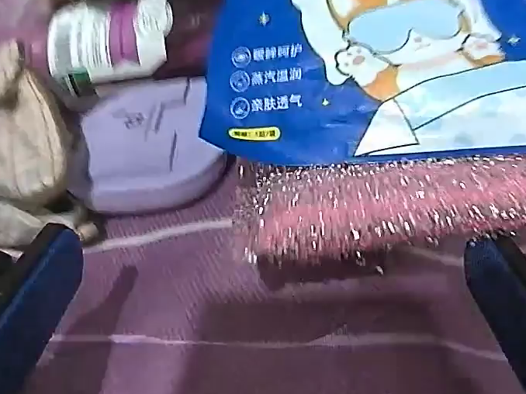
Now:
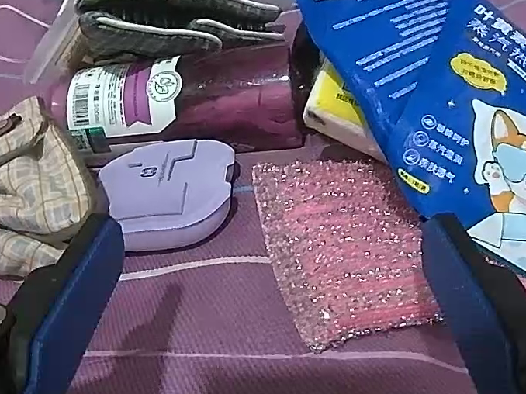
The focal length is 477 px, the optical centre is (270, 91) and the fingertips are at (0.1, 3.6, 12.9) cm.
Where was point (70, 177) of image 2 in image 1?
[45, 133]
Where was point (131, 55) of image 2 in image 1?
out of view
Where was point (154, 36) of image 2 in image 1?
out of view
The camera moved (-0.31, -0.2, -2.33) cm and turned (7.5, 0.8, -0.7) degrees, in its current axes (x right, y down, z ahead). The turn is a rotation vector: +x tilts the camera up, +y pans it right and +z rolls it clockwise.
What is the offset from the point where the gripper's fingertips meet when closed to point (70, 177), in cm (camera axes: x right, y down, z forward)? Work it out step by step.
Same point in image 1: (45, 133)
Lens distortion: too large to triangulate
Estimated depth ≈ 16.6 cm
Right of the camera ≈ -7.5 cm
Down from the camera ≈ 3.2 cm
From the fingertips = (right, down, depth) − fingertips = (-7.5, 3.2, 16.6) − (0.1, 3.6, 12.9) = (-7.6, -0.4, 3.7) cm
Between the fingers? no
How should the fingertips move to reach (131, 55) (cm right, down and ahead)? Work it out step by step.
Same point in image 1: out of view, so can't triangulate
Estimated depth ≈ 24.5 cm
Right of the camera ≈ -7.4 cm
Down from the camera ≈ -1.9 cm
From the fingertips = (right, down, depth) − fingertips = (-7.4, -1.9, 24.5) − (0.1, 3.6, 12.9) = (-7.5, -5.5, 11.6) cm
Between the fingers? no
